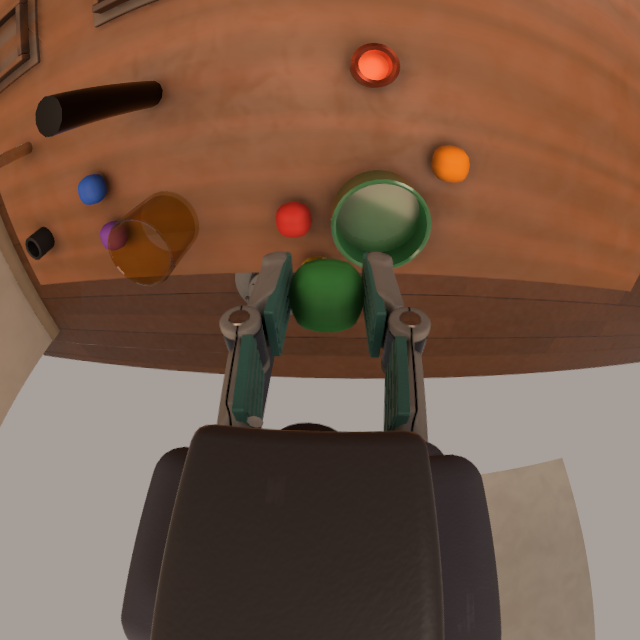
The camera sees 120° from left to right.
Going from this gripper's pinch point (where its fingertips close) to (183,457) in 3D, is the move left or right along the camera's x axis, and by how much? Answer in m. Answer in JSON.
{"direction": "left", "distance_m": 0.031}

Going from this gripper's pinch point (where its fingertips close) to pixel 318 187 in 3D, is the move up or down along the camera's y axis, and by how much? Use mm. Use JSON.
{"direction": "up", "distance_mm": 110}

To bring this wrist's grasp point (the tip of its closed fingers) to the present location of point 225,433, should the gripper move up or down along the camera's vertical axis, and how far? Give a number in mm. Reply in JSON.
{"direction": "down", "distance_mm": 28}

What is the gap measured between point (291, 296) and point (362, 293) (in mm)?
31

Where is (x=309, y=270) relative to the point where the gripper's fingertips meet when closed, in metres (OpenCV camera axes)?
(-0.007, -0.008, -0.010)

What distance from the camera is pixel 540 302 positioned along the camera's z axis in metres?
1.302

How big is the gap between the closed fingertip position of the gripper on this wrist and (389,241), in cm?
18.5

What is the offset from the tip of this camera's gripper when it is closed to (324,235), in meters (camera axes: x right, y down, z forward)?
(0.001, -0.072, 0.163)

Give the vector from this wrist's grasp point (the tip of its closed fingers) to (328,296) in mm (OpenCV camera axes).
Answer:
(0, 4, -15)

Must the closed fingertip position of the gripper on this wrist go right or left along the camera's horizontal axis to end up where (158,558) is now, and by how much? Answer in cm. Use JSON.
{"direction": "left", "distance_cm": 3.2}

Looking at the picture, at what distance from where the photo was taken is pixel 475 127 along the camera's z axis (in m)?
0.211

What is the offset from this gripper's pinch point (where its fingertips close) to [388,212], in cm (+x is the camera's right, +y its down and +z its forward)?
(6.2, -8.9, 13.8)

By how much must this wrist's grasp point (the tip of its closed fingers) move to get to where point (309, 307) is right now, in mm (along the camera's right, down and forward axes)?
(-7, 8, -11)

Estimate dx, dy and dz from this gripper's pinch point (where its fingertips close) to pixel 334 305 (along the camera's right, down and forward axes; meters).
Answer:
(0.003, 0.007, -0.013)

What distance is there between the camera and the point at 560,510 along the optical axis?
2442mm

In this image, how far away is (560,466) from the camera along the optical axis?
2886 mm

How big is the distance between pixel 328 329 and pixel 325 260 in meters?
0.030

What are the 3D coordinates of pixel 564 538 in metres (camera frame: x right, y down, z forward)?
(2.970, 2.654, 2.154)

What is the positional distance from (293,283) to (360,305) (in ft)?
0.099

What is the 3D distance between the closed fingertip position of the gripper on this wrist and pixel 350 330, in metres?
1.366
